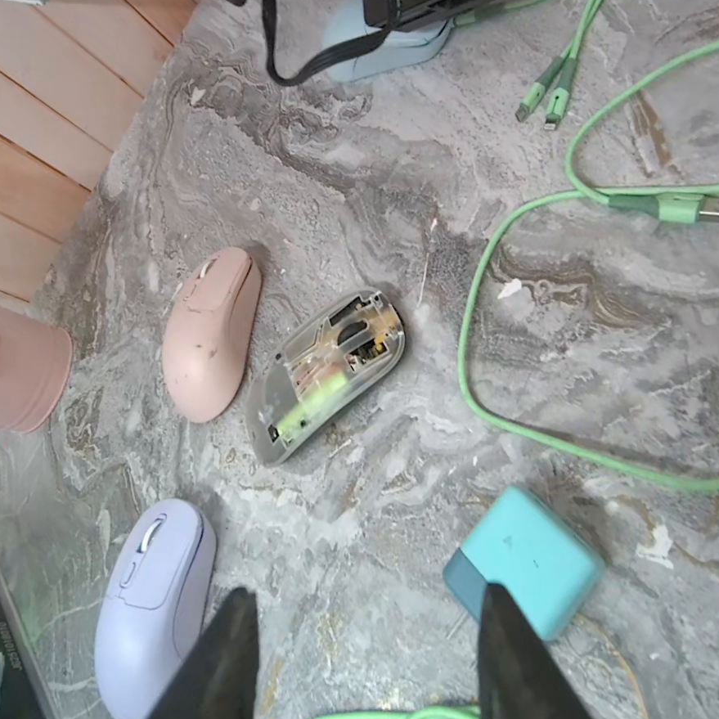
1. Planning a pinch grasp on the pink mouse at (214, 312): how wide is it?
52 mm
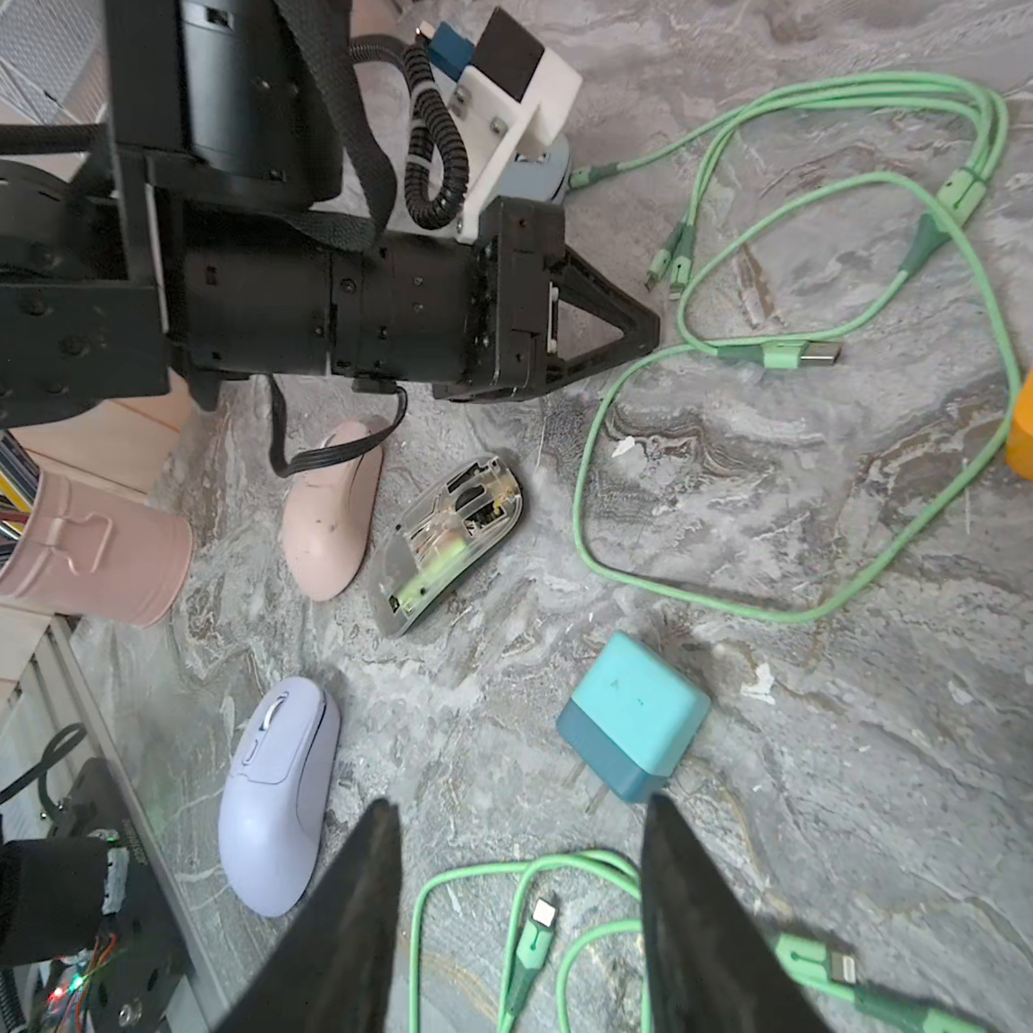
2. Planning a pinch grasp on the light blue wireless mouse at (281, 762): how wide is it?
53 mm
